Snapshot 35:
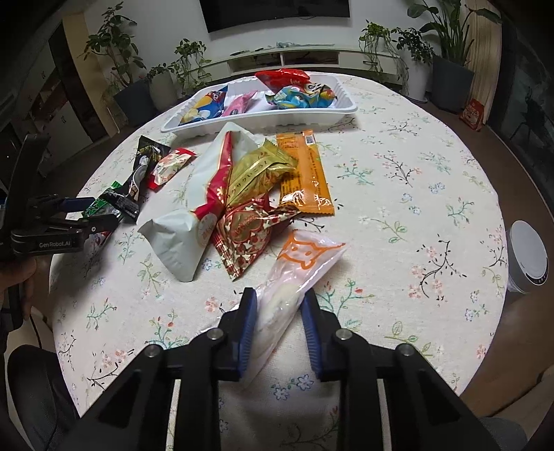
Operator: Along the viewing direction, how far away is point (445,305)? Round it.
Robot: That's 11 cm.
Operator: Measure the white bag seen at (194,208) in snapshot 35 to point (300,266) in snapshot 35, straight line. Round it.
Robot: approx 8 cm
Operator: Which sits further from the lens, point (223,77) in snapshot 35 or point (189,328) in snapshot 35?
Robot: Probably point (223,77) in snapshot 35.
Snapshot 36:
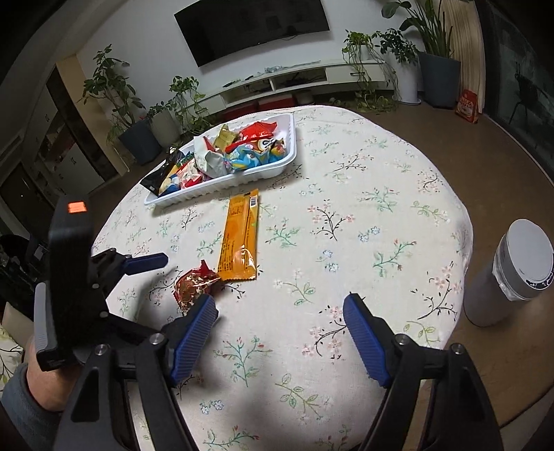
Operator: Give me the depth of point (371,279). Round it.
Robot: Roughly 16 cm from the viewpoint.
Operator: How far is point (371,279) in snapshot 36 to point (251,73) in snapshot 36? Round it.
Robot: They're about 220 cm apart.
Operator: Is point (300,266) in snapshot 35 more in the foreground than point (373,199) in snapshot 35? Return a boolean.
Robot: true
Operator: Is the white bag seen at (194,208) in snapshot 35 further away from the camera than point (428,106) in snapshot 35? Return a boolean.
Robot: false
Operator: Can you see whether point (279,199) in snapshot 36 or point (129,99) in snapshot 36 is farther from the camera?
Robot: Point (129,99) in snapshot 36 sits farther back.
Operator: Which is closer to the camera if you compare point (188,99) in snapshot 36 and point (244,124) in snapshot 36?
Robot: Point (244,124) in snapshot 36 is closer to the camera.
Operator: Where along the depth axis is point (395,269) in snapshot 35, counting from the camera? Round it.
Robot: Roughly 13 cm.
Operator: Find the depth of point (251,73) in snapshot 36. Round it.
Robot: About 158 cm from the camera.
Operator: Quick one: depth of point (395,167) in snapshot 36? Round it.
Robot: 24 cm from the camera.
